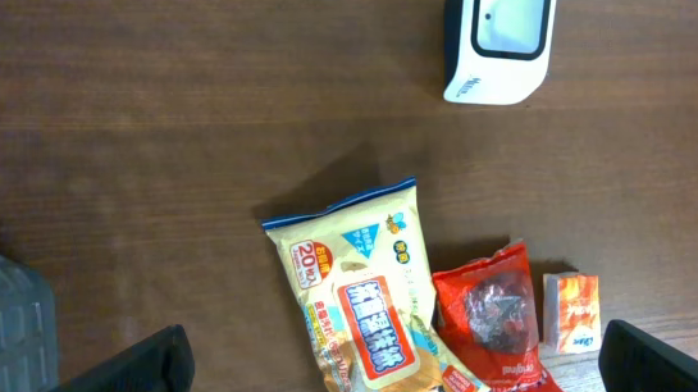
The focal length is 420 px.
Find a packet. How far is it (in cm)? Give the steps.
Location: (400, 382)
Edge pixels: (311, 335), (434, 292)
Size in pixels = sqrt((434 - 311)^2 + (335 - 292)^2) = 130 px
Physical size: about 11.1 cm
Depth = focal length * physical size / size in pixels = 420 * 11.1 / 130 = 35.9 cm
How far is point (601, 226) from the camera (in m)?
0.461
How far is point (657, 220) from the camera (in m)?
0.480
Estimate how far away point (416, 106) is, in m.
0.421
